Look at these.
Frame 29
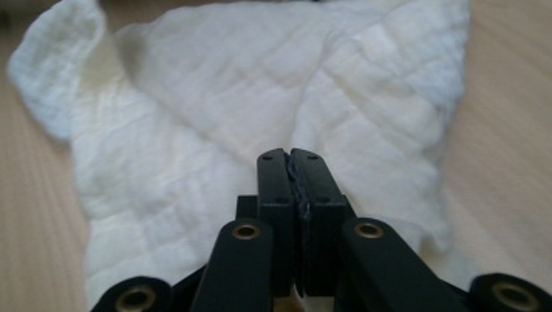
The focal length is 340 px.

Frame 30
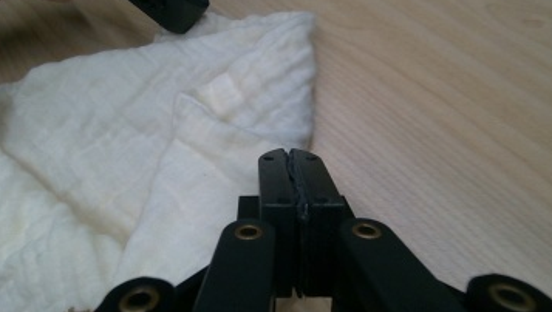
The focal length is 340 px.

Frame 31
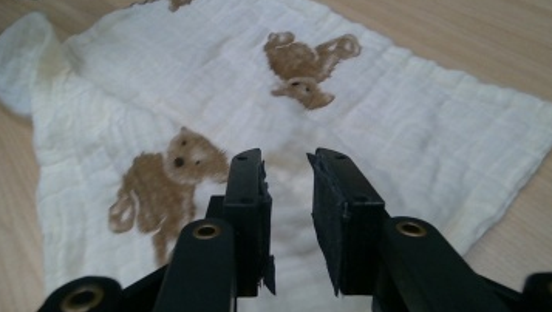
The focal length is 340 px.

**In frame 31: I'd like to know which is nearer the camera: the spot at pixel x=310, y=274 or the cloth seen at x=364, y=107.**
spot at pixel x=310, y=274

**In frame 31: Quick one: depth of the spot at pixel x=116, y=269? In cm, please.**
15.3

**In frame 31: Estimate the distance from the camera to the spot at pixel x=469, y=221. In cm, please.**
16.0

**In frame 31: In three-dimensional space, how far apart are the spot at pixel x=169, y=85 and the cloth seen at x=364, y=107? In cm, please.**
12.3

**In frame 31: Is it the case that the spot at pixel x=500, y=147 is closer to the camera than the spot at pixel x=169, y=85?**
Yes

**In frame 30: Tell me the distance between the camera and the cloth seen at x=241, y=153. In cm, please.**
12.9

